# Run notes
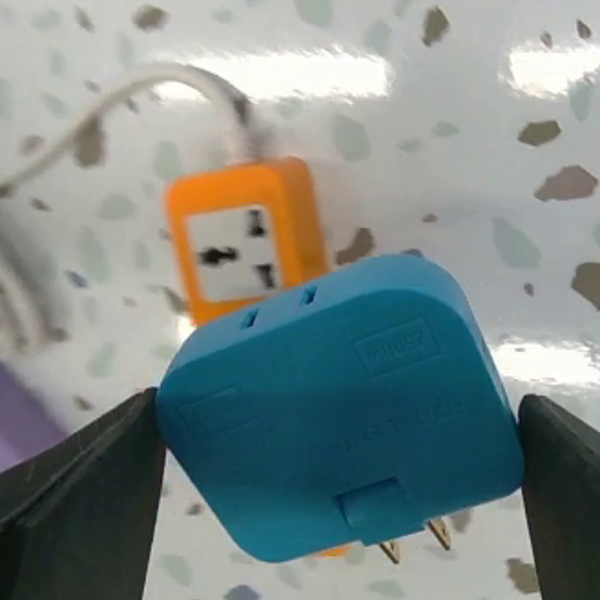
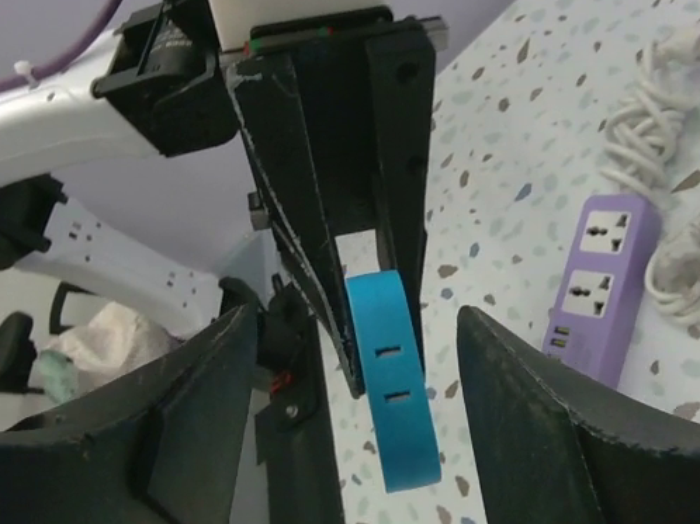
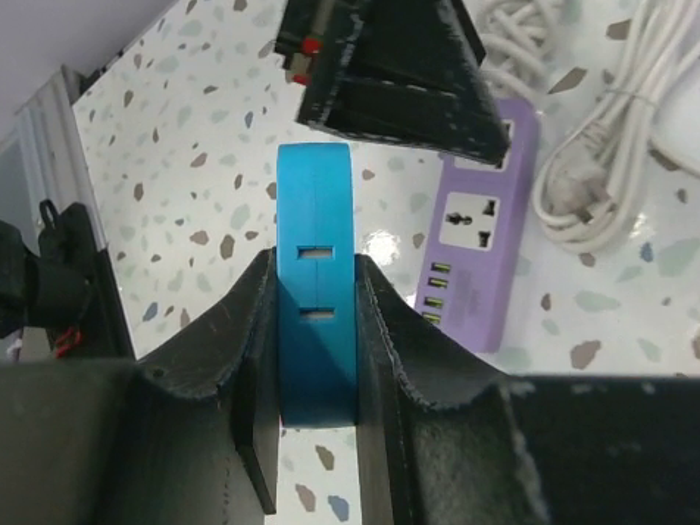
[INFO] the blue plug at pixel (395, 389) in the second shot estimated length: 6.1 centimetres
